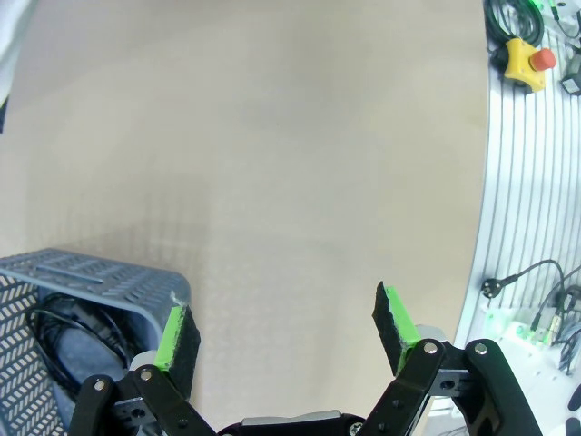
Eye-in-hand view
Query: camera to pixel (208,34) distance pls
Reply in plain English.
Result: It's 30.0 cm away.
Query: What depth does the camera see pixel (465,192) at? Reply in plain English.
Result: About 33.7 cm from the camera.
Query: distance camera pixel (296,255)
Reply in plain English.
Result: Maybe 33.3 cm.
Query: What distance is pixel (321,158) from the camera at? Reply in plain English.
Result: 32.3 cm or so.
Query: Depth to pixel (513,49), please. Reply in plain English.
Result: About 42.0 cm from the camera.
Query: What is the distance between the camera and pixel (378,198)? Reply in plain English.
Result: About 33.2 cm.
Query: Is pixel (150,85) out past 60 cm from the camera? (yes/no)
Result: No.
